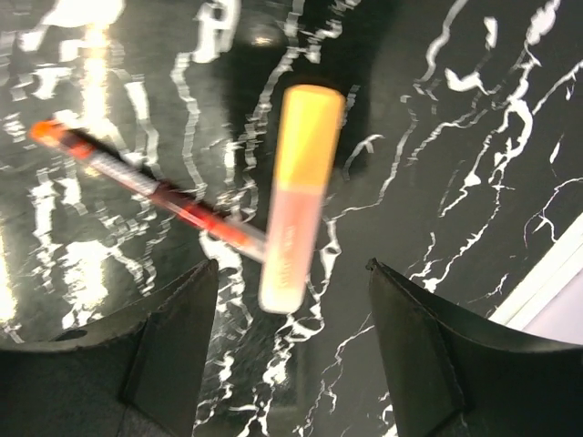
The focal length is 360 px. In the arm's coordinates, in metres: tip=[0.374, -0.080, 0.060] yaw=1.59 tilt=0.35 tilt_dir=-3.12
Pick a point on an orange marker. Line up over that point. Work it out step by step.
Orange marker: at (296, 201)
Going straight down, the gripper lands at: (291, 234)
Gap right in the picture: about 0.003 m
Gap up in the picture: about 0.017 m
Picture right, in the arm's axes = (cos(yaw), sin(yaw)) = (cos(1.59), sin(1.59)) = (-0.019, 1.000)
Picture up, in the arm's axes = (-sin(yaw), cos(yaw)) = (-1.000, -0.019)
Move = gap right * picture right + gap up * picture up = 0.003 * (-0.019, 1.000) + 0.017 * (-1.000, -0.019) = (-0.017, 0.003) m
New position = tip + move = (0.374, -0.080) + (-0.017, 0.003) = (0.357, -0.077) m
Distance to move = sqrt((-0.017)^2 + 0.003^2) = 0.017 m
Lined up to begin with (within 0.02 m)? 0.017 < 0.02, so yes
